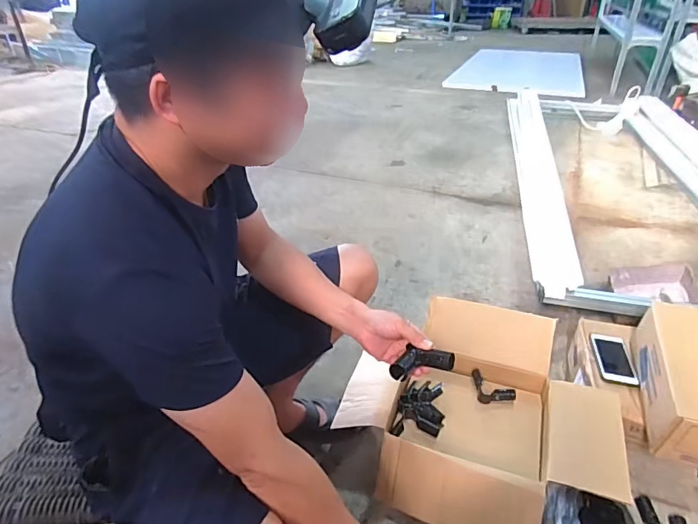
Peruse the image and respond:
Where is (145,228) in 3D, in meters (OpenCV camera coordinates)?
(-0.218, -0.036, 0.488)

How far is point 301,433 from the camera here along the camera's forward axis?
39.89 inches

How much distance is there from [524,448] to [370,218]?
1220mm

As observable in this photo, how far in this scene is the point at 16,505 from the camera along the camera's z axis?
2.374 ft

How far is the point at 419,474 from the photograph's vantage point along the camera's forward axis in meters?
0.876

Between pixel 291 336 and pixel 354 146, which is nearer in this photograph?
pixel 291 336

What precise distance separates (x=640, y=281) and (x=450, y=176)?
110.3cm

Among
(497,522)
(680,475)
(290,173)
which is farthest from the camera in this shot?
(290,173)

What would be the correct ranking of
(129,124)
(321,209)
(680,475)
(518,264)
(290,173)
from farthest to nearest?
(290,173) → (321,209) → (518,264) → (680,475) → (129,124)

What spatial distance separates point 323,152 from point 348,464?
72.43 inches

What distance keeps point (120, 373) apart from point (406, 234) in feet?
4.572

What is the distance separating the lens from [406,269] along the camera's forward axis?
1627 mm

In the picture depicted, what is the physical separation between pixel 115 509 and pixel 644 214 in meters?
2.112

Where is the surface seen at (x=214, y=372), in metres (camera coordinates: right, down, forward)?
(-0.166, 0.135, 0.559)

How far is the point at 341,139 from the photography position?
258.7 cm

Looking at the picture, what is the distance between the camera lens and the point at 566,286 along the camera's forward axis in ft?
4.153

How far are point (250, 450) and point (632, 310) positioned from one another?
1.084m

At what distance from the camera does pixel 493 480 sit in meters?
0.831

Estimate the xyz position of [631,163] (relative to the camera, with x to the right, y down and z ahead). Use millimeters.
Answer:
(1487, -517, 2402)

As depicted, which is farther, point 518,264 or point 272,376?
point 518,264

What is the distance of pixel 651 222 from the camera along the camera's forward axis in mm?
1881

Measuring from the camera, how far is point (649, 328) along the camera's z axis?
1004 millimetres

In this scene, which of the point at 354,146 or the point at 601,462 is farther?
the point at 354,146
